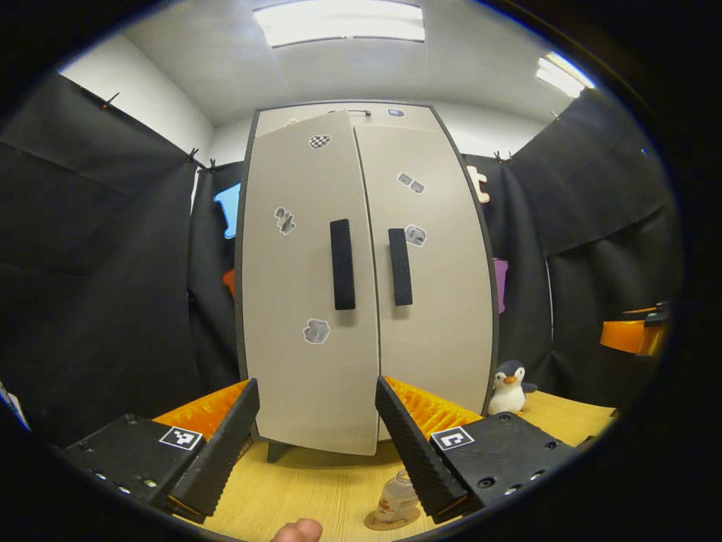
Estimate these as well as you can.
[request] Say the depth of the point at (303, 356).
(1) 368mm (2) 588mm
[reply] 1
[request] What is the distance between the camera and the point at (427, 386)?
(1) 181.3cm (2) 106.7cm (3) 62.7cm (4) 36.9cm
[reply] 4
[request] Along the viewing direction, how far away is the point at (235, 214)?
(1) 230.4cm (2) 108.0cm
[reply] 2
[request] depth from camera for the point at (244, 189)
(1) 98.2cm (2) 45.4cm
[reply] 2
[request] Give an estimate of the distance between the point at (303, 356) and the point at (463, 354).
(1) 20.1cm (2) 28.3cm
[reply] 2
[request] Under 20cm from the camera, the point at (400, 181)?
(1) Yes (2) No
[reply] 2
